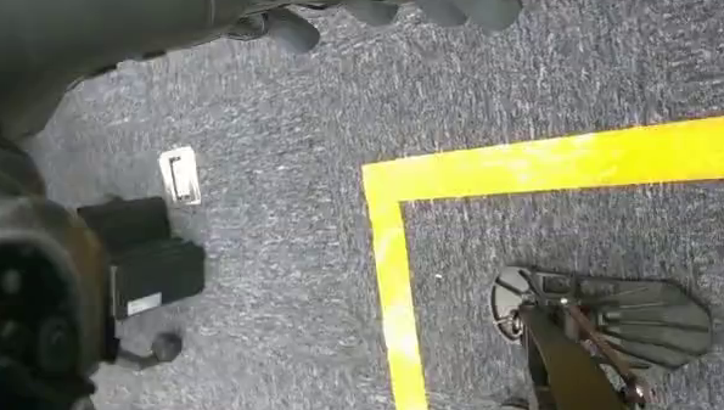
- Need depth of pixel (556, 153) from the camera.
1. 27 centimetres 2. 56 centimetres
- 2
- Between pixel (500, 333) and pixel (174, 65), what's closest to the camera?
1. pixel (174, 65) 2. pixel (500, 333)
- 2
- how far away is pixel (556, 153) from pixel (500, 333)
1. 14 centimetres 2. 23 centimetres
- 2
